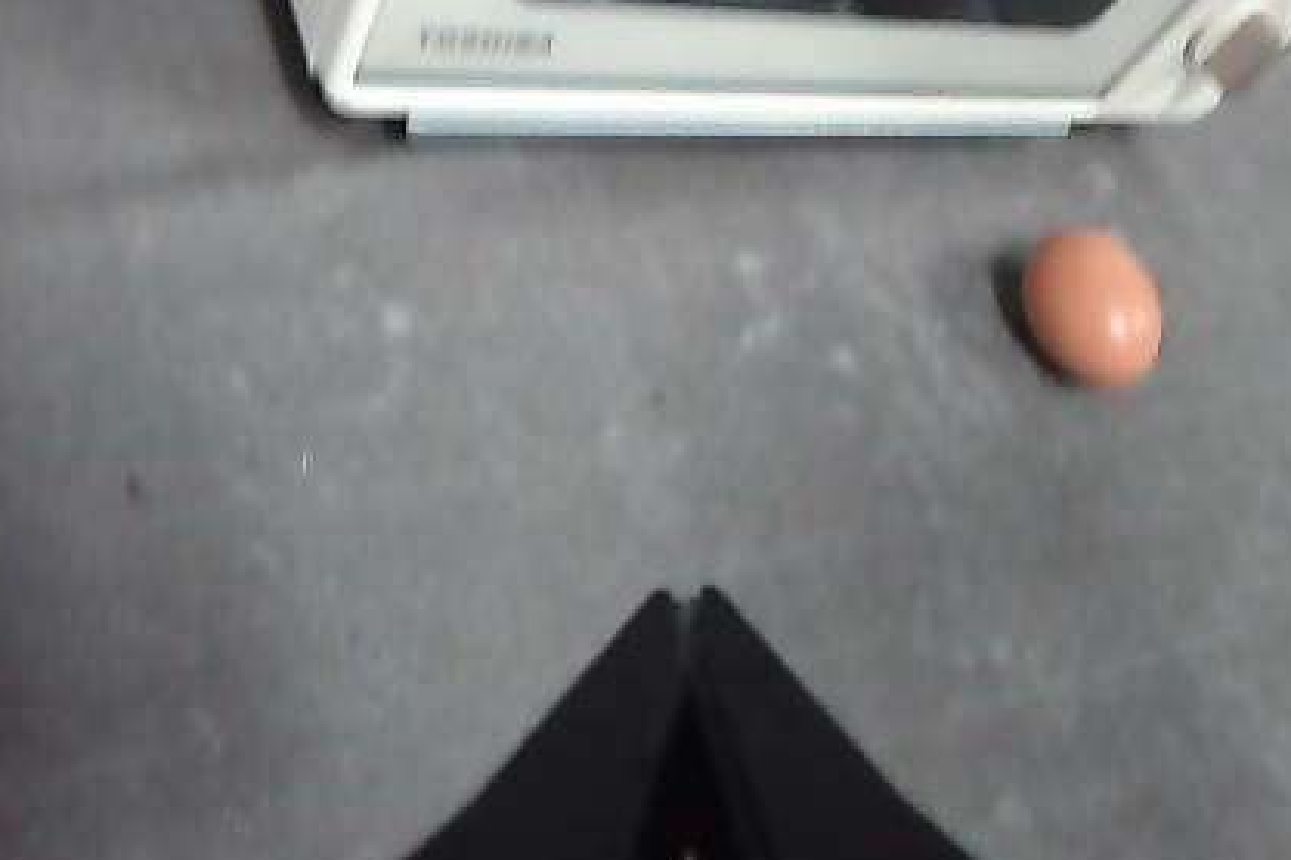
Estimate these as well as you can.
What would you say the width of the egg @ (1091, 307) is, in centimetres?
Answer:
4.7
